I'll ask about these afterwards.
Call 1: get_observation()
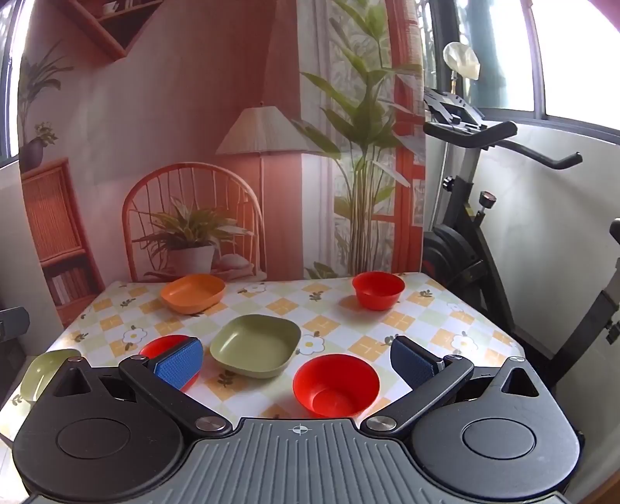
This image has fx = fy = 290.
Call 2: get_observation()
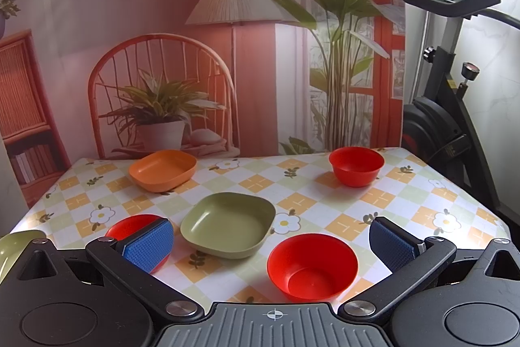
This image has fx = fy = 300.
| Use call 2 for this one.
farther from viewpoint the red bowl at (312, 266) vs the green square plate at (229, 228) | green square plate |
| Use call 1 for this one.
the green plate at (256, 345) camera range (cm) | 52.1 |
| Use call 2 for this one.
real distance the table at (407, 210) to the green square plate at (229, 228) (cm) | 33.5 |
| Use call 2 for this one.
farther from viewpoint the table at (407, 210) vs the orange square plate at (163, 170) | orange square plate |
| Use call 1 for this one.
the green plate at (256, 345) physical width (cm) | 14.6 |
